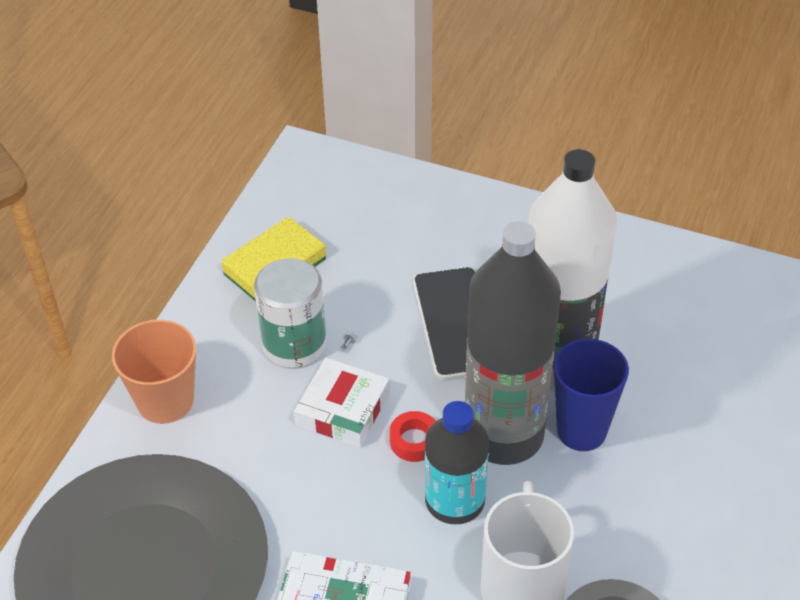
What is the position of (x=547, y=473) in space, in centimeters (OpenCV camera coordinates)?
(15.7, 18.4, 146.5)

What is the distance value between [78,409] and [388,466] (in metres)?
1.274

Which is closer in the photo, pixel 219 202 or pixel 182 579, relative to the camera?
pixel 182 579

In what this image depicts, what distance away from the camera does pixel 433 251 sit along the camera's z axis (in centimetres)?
167.9

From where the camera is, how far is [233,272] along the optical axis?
162.9 cm

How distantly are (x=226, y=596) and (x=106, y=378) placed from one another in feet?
4.441

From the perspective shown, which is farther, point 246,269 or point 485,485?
point 246,269

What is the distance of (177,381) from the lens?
57.19 inches

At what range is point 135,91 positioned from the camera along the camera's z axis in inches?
126.16

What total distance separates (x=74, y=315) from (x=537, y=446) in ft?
4.963

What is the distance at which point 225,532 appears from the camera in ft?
4.629

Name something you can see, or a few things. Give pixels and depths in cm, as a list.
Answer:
- box [342,402]: 149.5 cm
- cup [157,362]: 153.2 cm

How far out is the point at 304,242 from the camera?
1656 millimetres

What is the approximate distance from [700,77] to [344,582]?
85.00 inches

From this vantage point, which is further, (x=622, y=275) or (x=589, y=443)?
(x=622, y=275)

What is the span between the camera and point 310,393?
59.20 inches

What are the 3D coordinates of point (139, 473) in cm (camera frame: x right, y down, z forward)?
(-27.5, 18.3, 145.4)

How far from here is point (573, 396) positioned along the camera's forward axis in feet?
4.597
